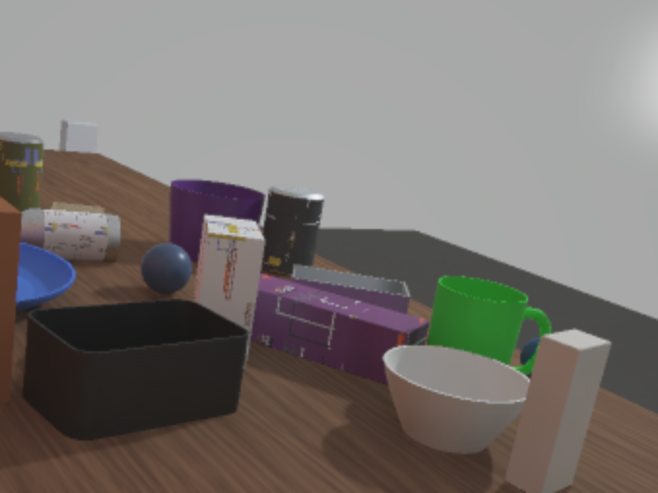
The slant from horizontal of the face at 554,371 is 90 deg.
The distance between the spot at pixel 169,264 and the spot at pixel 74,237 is 149 mm.
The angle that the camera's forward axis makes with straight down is 79 deg.
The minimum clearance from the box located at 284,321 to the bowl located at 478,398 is 32 mm.
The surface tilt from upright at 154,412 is 0 deg.
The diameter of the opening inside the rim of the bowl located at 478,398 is 116 mm.
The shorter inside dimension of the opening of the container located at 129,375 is 91 mm.
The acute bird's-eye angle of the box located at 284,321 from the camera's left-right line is 25 deg.
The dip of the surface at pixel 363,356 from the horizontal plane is 90 deg.
